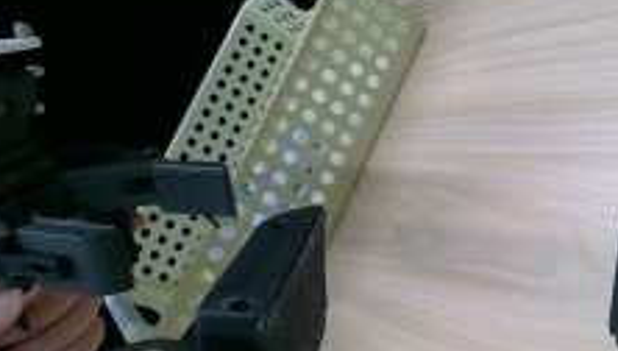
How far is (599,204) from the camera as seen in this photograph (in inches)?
9.22

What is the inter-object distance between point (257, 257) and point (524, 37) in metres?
0.299

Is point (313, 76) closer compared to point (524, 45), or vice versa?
point (524, 45)

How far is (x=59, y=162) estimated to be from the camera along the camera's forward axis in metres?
0.306

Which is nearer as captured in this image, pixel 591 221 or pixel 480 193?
pixel 591 221

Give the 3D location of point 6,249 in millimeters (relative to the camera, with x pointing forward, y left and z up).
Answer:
(221, 99, -25)

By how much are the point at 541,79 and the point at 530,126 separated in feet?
0.095

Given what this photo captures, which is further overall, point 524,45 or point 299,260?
point 524,45

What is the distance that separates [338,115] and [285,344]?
0.347 m

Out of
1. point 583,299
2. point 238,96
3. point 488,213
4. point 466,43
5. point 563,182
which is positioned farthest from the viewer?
point 238,96

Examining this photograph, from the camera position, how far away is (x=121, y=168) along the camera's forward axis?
0.964 ft

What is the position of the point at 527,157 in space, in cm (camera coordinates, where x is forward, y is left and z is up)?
(28.6, -10.7, 0.9)

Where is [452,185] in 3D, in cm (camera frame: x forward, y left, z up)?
(32.8, -8.0, -0.5)

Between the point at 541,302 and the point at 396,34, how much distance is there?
0.246m

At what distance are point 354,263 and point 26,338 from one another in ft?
0.583

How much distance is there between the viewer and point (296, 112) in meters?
0.397

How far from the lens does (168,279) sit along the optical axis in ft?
1.850

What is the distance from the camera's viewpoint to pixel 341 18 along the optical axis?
40.7 centimetres

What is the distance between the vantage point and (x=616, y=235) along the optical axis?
22.1 centimetres

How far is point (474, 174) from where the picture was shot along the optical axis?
0.316m

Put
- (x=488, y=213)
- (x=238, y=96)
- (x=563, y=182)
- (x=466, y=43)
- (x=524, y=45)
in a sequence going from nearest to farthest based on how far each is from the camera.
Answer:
1. (x=563, y=182)
2. (x=488, y=213)
3. (x=524, y=45)
4. (x=466, y=43)
5. (x=238, y=96)

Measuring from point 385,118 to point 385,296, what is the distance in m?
0.143

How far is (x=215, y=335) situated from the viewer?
0.209 ft
